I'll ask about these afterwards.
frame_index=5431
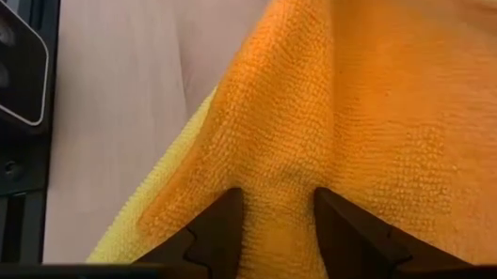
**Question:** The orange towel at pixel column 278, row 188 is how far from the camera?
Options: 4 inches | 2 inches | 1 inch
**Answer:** 4 inches

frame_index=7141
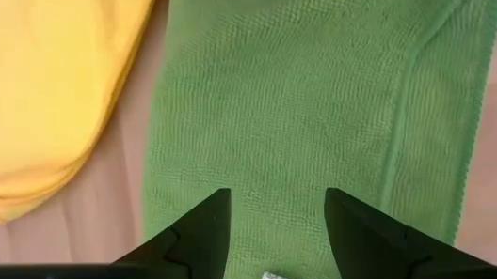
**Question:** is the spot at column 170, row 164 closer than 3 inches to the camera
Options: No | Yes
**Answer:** No

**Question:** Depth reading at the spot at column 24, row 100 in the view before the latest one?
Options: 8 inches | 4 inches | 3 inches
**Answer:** 4 inches

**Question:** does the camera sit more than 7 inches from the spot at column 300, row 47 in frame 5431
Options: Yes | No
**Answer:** No

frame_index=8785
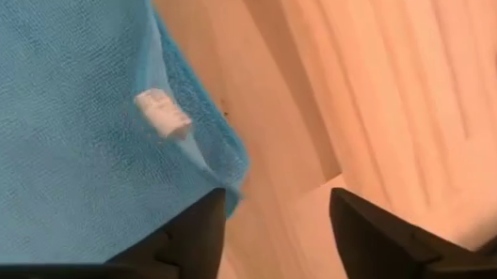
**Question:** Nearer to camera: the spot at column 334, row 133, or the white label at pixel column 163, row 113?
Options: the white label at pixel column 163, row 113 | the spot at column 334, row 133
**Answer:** the white label at pixel column 163, row 113

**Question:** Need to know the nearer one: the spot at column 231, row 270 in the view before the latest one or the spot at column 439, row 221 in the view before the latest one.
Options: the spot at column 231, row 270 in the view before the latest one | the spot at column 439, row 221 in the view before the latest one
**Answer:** the spot at column 439, row 221 in the view before the latest one

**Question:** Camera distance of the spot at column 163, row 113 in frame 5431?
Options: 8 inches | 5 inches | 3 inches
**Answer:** 5 inches

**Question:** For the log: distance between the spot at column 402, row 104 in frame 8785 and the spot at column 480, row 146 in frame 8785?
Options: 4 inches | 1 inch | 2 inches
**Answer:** 4 inches

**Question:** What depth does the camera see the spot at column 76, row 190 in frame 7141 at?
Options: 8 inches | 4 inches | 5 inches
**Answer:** 8 inches

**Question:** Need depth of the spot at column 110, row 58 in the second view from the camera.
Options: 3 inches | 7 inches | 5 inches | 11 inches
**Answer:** 7 inches

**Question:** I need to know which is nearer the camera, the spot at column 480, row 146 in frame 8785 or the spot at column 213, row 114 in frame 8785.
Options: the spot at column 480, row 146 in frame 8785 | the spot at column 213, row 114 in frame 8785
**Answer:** the spot at column 213, row 114 in frame 8785

